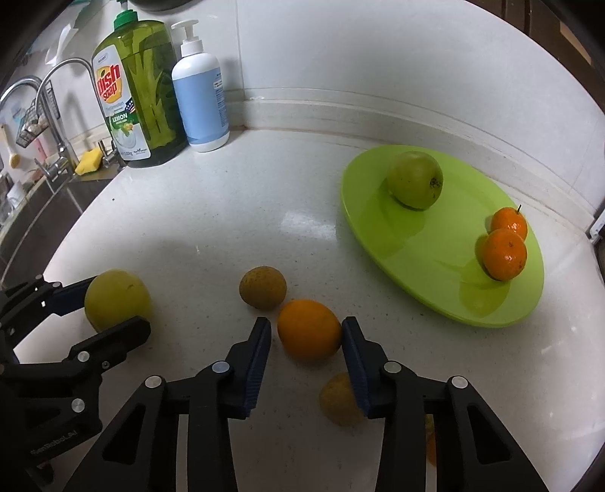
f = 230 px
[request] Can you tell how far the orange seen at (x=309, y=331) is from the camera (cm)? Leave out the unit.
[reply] 11.0
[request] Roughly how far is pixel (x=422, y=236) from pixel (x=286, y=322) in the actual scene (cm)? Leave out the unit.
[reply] 13.2
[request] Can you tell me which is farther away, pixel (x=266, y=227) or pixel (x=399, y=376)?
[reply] pixel (x=266, y=227)
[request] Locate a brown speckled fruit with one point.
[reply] (x=263, y=288)
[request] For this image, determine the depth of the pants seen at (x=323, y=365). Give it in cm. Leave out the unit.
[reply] not in view
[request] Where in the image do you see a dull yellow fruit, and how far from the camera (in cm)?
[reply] (x=337, y=401), 9.6 centimeters
